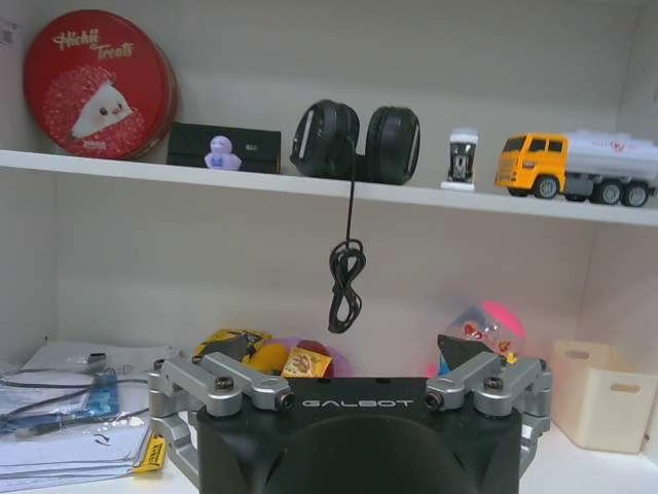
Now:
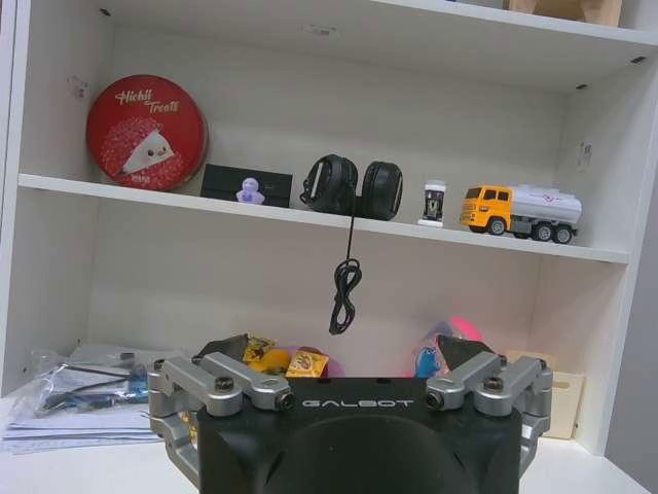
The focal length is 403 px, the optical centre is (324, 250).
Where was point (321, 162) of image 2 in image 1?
[311, 111]
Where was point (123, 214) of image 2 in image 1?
[85, 189]
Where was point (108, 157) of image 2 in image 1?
[52, 120]
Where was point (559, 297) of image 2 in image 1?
[622, 275]
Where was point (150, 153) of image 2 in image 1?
[103, 112]
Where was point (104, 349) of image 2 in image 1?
[74, 349]
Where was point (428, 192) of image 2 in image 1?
[454, 146]
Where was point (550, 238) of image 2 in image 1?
[618, 200]
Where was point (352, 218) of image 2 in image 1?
[352, 184]
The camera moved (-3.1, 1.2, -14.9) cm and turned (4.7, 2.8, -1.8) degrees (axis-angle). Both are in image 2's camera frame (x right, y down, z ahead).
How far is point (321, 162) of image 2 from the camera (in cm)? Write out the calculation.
Same point in image 1: (311, 111)
Lens distortion: small
Corrected for the turn = (311, 111) rotated by (-4.7, -2.8, 1.8) degrees = (296, 146)
Disparity in x = 296 − 321 = -25 px
Pixels from centre = 296 − 324 = -28 px
Depth = (focal length × move right − pixels from centre × move ahead) / disparity = (403 × (-3.1) − (-28) × (-14.9)) / (-25) = (-1249.3 − 417.2) / (-25) = -1666.5 / (-25) = 66.7 cm
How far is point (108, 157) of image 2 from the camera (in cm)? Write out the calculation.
Same point in image 1: (52, 120)
Lens distortion: small
Corrected for the turn = (52, 120) rotated by (-4.7, -2.8, 1.8) degrees = (33, 143)
Disparity in x = 33 − 108 = -75 px
Pixels from centre = 33 − 324 = -291 px
Depth = (focal length × move right − pixels from centre × move ahead) / disparity = (403 × (-3.1) − (-291) × (-14.9)) / (-75) = (-1249.3 − 4335.9) / (-75) = -5585.2 / (-75) = 74.5 cm
